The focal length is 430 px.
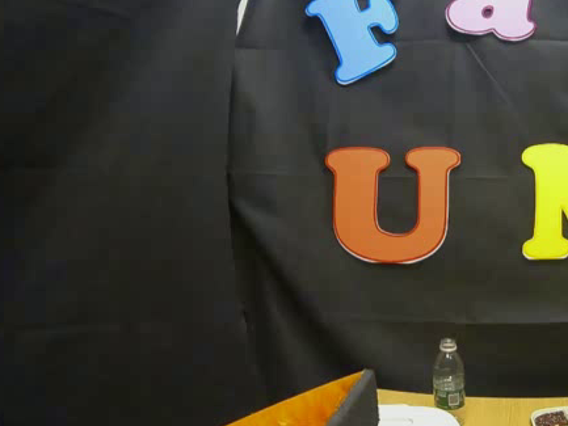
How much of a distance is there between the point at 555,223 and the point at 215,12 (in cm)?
100.3

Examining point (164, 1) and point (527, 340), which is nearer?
point (527, 340)

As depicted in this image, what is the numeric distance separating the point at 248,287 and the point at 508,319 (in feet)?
2.052

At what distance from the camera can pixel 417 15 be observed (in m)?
0.865

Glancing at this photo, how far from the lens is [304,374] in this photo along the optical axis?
1012 millimetres

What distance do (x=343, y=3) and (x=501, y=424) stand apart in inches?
44.26

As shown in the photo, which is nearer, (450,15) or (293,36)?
(450,15)

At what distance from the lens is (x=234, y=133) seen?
3.503 feet

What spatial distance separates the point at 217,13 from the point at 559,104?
2.876 feet

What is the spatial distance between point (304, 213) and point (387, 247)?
0.708ft

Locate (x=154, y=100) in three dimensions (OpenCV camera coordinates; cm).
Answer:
(-31.0, -25.9, 87.4)

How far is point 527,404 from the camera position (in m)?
0.635

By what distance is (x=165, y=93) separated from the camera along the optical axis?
894 mm

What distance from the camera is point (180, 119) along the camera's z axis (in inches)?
36.58

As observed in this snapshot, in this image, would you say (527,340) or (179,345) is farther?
(179,345)

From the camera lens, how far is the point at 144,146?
86.6 cm

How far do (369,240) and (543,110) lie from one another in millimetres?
514

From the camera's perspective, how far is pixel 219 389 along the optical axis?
37.37 inches

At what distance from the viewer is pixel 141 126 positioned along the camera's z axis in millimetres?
856

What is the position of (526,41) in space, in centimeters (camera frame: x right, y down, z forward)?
(50.8, -45.0, 74.9)

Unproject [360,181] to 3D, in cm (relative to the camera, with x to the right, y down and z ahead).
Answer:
(17.3, -8.1, 93.9)
